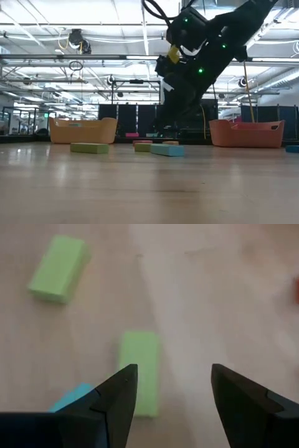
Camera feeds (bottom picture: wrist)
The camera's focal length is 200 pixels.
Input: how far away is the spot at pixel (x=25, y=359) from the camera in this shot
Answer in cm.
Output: 16.0 centimeters from the camera.
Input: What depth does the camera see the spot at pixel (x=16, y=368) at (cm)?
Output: Depth: 15.7 centimeters.
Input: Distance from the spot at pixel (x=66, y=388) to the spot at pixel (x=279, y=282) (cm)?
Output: Estimated: 21.2 centimeters.
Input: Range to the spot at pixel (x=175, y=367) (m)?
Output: About 0.160 meters.
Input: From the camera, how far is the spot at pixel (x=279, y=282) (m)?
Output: 0.191 meters, roughly.
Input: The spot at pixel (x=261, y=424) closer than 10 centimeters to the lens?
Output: yes
